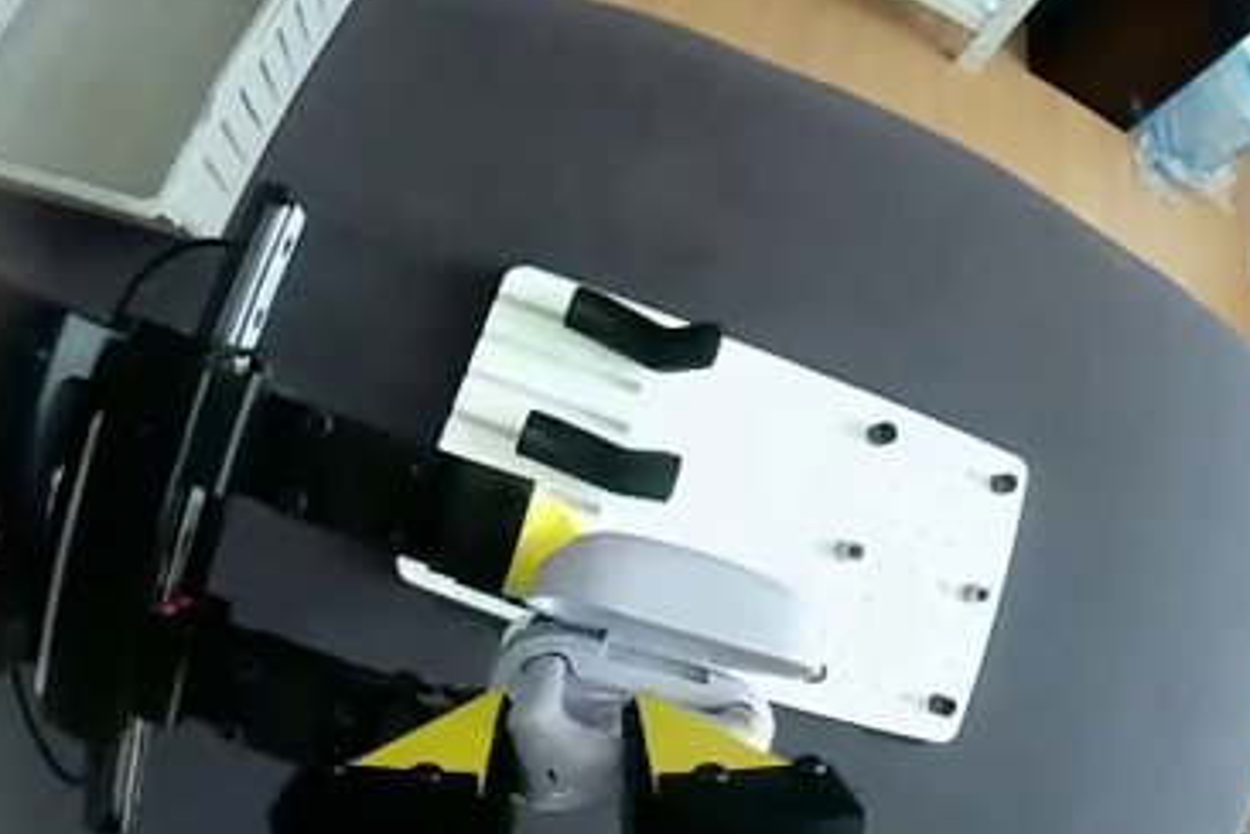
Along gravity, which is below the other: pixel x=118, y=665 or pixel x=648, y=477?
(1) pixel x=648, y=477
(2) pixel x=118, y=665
1
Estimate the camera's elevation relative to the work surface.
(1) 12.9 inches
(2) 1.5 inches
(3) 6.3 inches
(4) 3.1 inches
1
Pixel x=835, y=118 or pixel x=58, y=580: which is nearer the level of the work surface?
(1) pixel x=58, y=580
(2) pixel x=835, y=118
2
